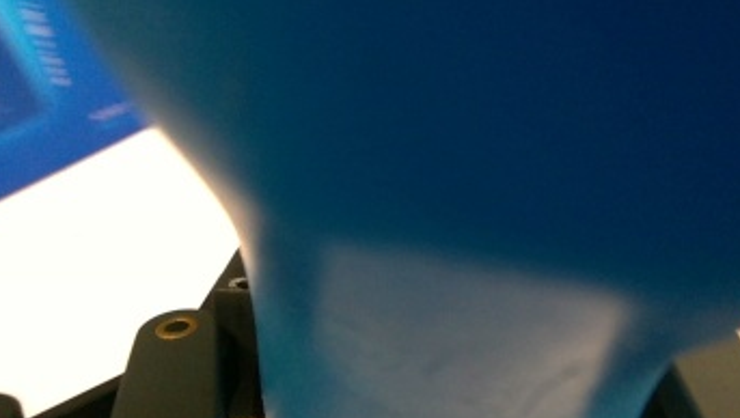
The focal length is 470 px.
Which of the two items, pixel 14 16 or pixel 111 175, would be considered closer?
pixel 14 16

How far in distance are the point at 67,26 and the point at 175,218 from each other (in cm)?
15.3

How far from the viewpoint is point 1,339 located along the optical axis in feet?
0.765

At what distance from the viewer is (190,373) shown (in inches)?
2.60

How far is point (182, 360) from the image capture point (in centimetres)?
6.9

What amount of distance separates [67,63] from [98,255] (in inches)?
5.75

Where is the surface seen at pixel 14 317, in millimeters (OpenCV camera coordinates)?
(-191, 58, 244)

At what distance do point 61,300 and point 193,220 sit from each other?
8.7 cm

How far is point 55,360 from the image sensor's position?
0.732 ft

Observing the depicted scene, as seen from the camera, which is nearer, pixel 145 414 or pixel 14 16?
pixel 145 414

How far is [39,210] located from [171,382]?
320 millimetres

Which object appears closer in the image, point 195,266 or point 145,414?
point 145,414

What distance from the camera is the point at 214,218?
308mm

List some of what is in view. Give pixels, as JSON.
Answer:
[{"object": "bottle", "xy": [510, 177]}]

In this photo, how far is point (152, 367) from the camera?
6.7 centimetres

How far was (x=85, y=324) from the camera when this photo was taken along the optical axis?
24.1 centimetres

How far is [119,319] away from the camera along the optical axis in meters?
0.243

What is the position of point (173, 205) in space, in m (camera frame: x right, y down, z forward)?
(-0.135, -0.002, 0.319)
